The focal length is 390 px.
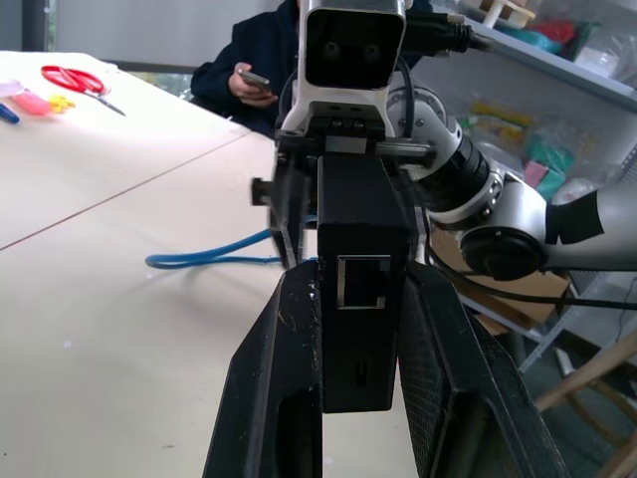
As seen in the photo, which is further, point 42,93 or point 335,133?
point 42,93

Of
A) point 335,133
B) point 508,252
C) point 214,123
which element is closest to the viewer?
point 335,133

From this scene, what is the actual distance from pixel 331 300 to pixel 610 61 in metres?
1.692

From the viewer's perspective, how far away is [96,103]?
1.917 feet

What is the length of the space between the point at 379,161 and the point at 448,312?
0.225 ft

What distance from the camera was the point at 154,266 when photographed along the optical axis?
0.342 meters

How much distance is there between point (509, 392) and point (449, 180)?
0.241 m

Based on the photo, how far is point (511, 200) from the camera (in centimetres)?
30.0

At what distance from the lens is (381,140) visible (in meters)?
0.171

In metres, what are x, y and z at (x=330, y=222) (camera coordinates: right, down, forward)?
(0.003, -0.004, 0.086)

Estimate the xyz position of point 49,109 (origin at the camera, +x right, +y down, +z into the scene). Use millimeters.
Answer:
(-345, -172, 498)

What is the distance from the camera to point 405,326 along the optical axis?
0.088 meters

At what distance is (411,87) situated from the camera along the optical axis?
0.253m

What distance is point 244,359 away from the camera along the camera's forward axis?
0.218ft

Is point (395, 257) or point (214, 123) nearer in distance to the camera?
point (395, 257)

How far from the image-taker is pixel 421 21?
164 millimetres

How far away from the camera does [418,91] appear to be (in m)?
0.257

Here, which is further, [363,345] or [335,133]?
[335,133]

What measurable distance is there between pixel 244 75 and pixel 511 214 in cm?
66.7

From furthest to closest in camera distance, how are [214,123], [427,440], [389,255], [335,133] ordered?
[214,123]
[335,133]
[389,255]
[427,440]

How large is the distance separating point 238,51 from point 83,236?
818 millimetres

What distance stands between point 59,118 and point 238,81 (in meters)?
0.457

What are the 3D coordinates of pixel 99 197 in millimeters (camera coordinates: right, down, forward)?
(-221, -45, 394)
